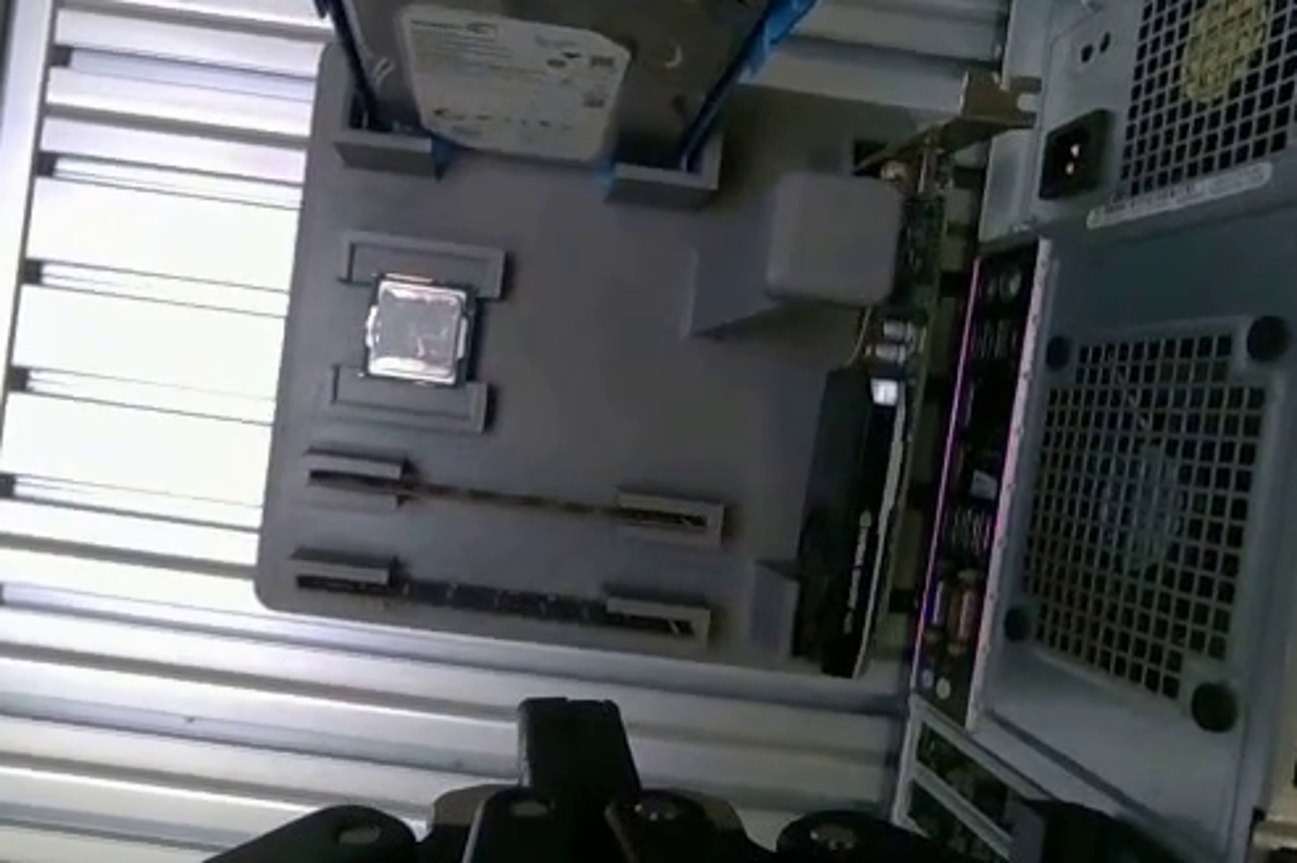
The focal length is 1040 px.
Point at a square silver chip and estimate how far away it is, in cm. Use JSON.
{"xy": [416, 319], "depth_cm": 35.9}
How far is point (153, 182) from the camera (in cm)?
37.6
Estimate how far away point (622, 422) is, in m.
0.371
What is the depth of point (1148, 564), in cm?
25.5
